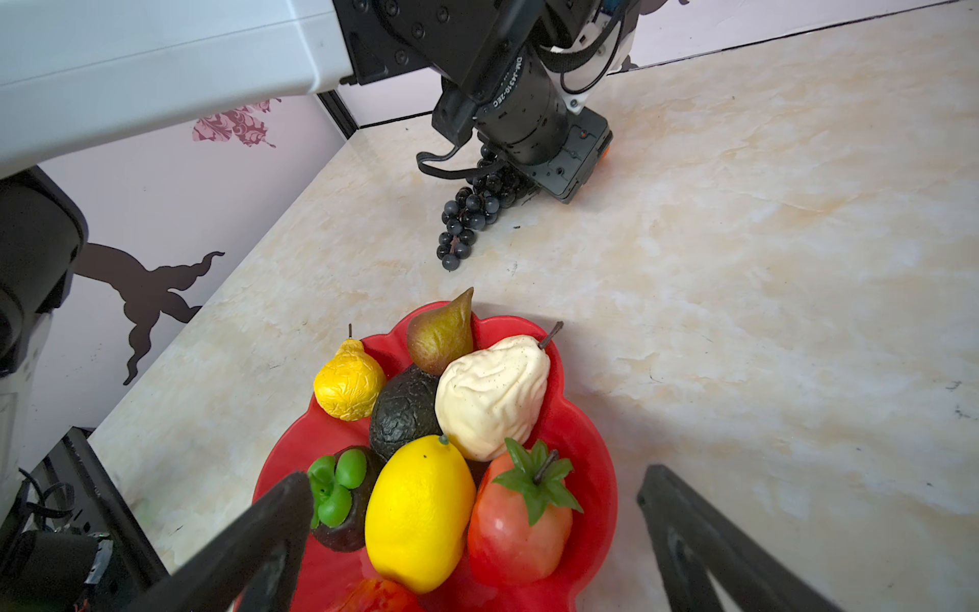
1. Is the arm lined up on the brown pear, give or take 23 mm? (Y/N)
N
2. What's the straight-line gap from fingertip to the avocado @ (403, 417)?
The Euclidean distance from the gripper fingertips to the avocado @ (403, 417) is 161 mm.
3. Is the bowl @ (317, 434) left or right of the robot hand?
For alignment with the bowl, the direction of travel is left.
